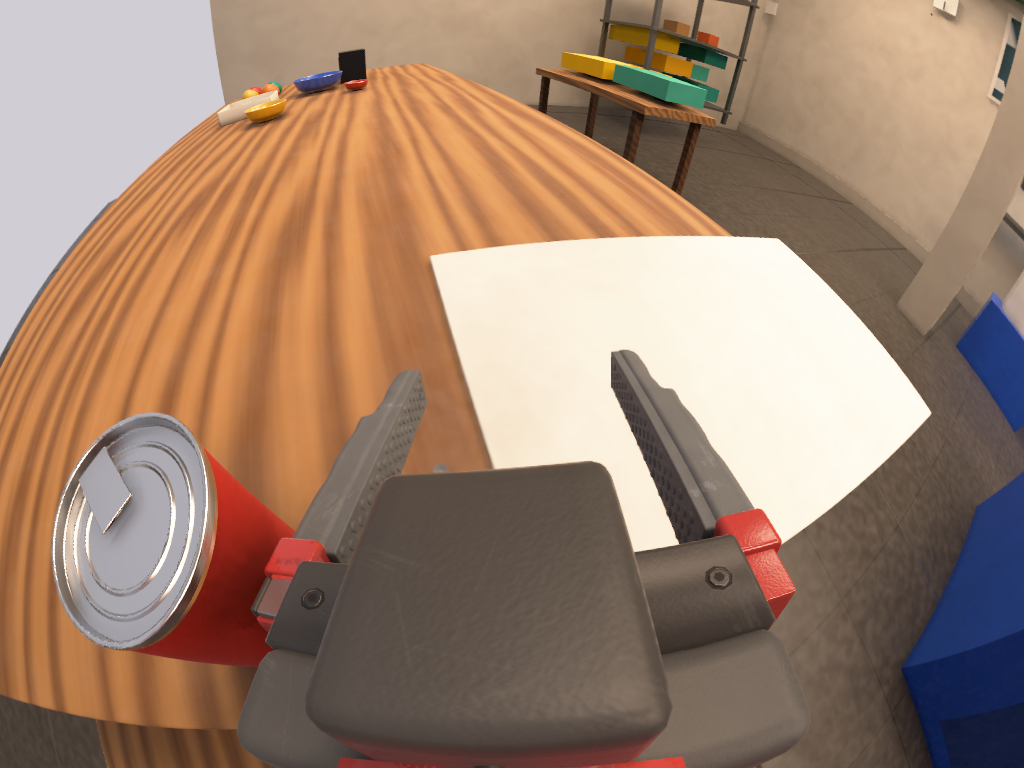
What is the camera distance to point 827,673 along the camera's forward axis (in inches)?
24.73

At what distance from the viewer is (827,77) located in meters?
3.02

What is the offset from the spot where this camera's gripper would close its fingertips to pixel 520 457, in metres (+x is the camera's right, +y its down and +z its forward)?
(0.002, 0.041, 0.036)

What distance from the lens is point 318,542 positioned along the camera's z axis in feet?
0.25

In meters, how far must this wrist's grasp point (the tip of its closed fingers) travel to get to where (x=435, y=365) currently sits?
0.09

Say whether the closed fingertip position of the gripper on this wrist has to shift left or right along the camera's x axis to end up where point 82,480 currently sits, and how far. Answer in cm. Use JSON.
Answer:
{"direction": "left", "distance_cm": 11.9}

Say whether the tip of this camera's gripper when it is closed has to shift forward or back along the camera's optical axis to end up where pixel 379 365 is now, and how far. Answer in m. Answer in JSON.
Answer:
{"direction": "forward", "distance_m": 0.075}

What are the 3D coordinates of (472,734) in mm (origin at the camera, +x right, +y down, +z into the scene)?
(-3, 26, 21)

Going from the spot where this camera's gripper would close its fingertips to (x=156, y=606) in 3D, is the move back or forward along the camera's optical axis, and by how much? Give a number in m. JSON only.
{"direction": "back", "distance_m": 0.120}

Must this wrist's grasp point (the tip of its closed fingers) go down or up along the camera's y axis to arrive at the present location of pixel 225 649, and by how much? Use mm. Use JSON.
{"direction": "down", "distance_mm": 70}

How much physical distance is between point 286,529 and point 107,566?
0.208 feet

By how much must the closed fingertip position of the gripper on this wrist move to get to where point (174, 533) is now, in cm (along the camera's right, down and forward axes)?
(-7.6, 3.6, -10.8)

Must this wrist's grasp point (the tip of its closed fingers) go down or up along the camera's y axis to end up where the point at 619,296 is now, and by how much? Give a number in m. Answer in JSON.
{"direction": "up", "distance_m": 0.066}

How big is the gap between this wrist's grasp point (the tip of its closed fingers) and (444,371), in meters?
0.09

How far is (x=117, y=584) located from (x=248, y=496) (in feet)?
0.15

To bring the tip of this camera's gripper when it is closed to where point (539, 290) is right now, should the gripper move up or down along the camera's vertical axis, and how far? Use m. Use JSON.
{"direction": "up", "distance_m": 0.068}

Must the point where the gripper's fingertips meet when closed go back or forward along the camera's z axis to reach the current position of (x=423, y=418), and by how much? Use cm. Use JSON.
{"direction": "forward", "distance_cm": 5.3}

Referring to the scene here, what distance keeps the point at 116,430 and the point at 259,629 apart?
0.07 m

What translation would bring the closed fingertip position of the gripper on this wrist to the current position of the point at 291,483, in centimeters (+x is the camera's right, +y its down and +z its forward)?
(-12.2, 5.7, 1.9)

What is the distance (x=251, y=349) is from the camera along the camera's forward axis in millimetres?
246
